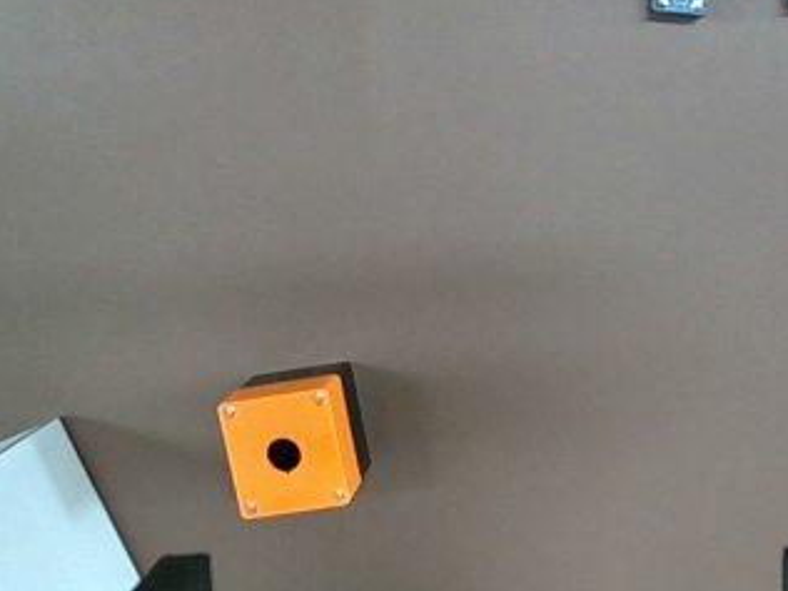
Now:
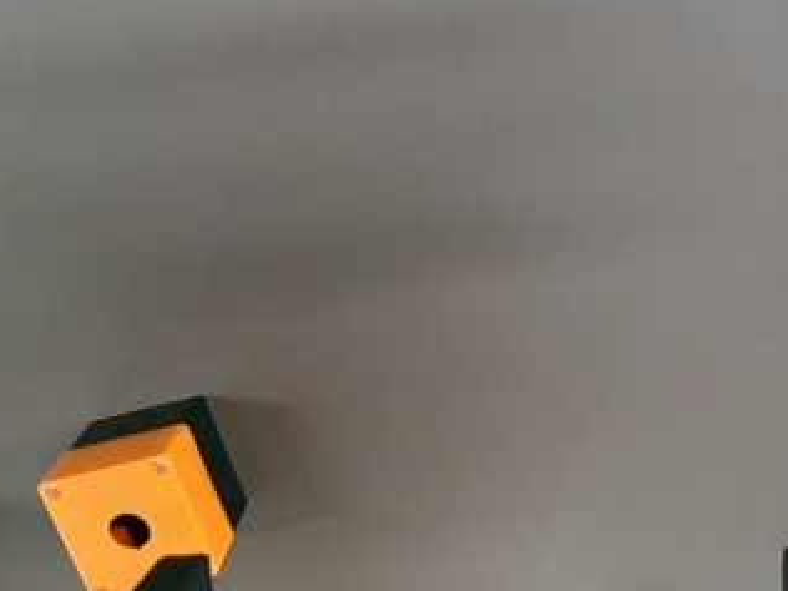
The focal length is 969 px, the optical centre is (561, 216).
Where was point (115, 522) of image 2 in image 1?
[274, 446]
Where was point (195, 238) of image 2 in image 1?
[367, 224]
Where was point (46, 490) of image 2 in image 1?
[223, 410]
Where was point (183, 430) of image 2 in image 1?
[335, 378]
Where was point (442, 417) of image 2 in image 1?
[545, 401]
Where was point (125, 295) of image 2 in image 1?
[303, 267]
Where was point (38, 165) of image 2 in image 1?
[256, 153]
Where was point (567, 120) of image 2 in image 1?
[674, 154]
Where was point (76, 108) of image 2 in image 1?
[294, 110]
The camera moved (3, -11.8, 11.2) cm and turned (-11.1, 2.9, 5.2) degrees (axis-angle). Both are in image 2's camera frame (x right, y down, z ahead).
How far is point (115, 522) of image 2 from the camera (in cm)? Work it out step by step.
Same point in image 1: (274, 446)
Lens distortion: small
Corrected for the turn = (274, 446) rotated by (11.1, -2.9, -5.2) degrees = (242, 283)
Shift in y = 283 − 522 = -239 px
Pixels from centre = 283 − 216 = 67 px
Depth = (focal length × move down − pixels from centre × move ahead) / shift = (969 × (-11.8) − 67 × 11.2) / (-239) = (-11434.2 − 750.4) / (-239) = -12184.6 / (-239) = 51.0 cm
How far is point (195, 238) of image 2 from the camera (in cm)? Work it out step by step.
Same point in image 1: (367, 224)
Lens distortion: small
Corrected for the turn = (367, 224) rotated by (11.1, -2.9, -5.2) degrees = (305, 54)
Shift in y = 54 − 238 = -184 px
Pixels from centre = 54 − 216 = -162 px
Depth = (focal length × move down − pixels from centre × move ahead) / shift = (969 × (-11.8) − (-162) × 11.2) / (-184) = (-11434.2 − (-1814.4)) / (-184) = -9619.8 / (-184) = 52.3 cm
